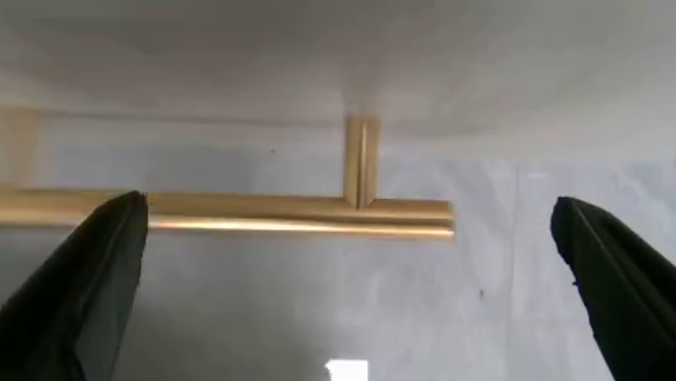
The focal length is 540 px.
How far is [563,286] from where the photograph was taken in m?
0.612

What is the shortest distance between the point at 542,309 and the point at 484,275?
0.077 m

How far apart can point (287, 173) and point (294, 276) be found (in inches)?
4.41

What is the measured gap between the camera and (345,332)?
1.902ft

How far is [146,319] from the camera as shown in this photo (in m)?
0.567

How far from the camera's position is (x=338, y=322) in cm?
57.9

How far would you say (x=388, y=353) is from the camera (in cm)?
58.6

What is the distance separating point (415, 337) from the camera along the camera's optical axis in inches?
23.12

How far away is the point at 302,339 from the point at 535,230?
0.933ft

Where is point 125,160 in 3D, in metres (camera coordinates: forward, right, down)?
(0.549, -0.220, -0.031)

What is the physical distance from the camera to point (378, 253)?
0.590 meters

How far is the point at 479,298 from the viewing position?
59.8cm

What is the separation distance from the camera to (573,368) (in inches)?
24.13

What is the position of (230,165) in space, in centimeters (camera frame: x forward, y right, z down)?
(56.3, -11.3, -2.6)

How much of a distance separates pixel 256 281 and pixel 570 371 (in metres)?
0.371

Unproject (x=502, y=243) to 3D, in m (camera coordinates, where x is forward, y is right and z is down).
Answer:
(0.602, 0.182, 0.060)

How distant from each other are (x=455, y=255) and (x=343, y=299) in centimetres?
13.3

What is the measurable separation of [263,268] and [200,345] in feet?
0.365
